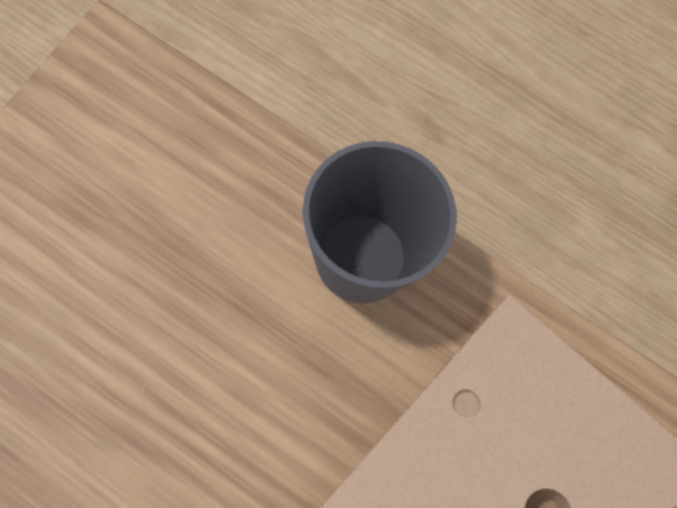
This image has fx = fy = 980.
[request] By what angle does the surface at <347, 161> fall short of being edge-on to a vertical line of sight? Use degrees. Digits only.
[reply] 9
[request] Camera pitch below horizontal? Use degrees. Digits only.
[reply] 73
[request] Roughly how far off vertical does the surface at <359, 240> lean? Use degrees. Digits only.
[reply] 90
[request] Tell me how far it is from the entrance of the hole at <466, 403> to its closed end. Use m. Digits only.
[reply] 0.004
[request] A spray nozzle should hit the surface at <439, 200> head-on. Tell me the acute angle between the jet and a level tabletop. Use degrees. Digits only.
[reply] 8
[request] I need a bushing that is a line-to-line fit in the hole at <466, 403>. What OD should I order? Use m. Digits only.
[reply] 0.014
